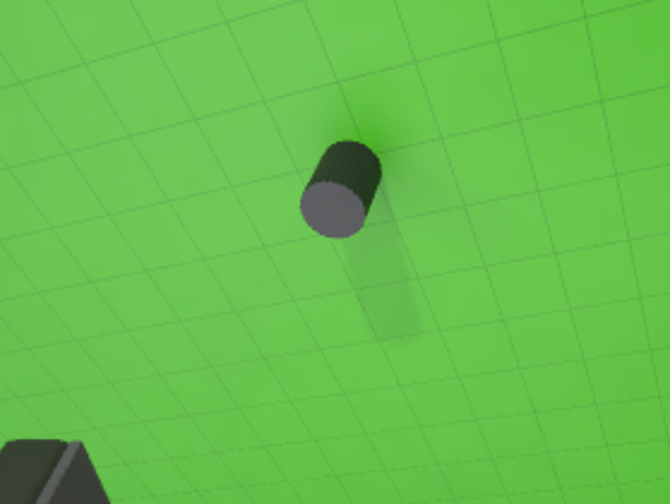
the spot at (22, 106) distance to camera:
0.234 m
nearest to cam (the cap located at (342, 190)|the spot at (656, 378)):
The cap located at (342, 190)
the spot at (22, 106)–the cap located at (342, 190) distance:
0.097 m
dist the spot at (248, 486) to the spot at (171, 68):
0.175 m
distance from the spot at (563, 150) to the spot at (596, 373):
0.081 m
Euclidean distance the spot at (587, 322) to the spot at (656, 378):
0.033 m
